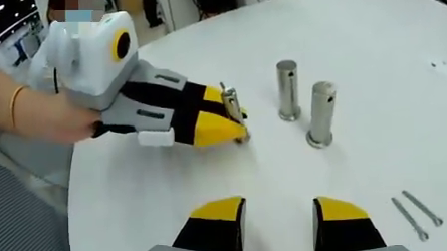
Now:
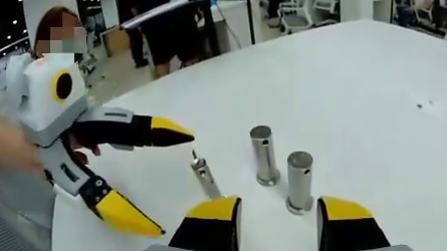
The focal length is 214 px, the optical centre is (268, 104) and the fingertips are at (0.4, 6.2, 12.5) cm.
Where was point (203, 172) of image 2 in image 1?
[232, 100]
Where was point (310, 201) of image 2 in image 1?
[330, 136]
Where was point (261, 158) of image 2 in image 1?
[286, 91]
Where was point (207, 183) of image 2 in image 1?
[235, 110]
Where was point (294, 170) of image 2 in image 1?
[318, 97]
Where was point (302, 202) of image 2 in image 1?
[323, 135]
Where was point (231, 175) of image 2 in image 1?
[254, 111]
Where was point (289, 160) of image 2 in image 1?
[314, 88]
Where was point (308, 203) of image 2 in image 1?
[328, 137]
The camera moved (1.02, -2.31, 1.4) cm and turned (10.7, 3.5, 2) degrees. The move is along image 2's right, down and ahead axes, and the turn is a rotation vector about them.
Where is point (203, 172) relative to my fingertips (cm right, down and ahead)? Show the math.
Same point in image 1: (232, 100)
Lens distortion: too large to triangulate
Depth by eye ≈ 16.0 cm
Right of the camera ≈ -5.3 cm
Down from the camera ≈ 5.4 cm
Offset = (right, down, depth) - fingertips = (-5.3, 5.4, 16.0) - (0.4, 6.2, 12.5) = (-5.7, -0.8, 3.5) cm
Between the fingers? no
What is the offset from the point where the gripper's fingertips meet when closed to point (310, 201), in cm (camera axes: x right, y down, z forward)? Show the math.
Same point in image 1: (330, 136)
Lens distortion: too large to triangulate
Depth by eye ≈ 18.0 cm
Right of the camera ≈ 3.9 cm
Down from the camera ≈ 8.9 cm
Offset = (right, down, depth) - fingertips = (3.9, 8.9, 18.0) - (0.4, 6.2, 12.5) = (3.5, 2.7, 5.5) cm
Between the fingers? no
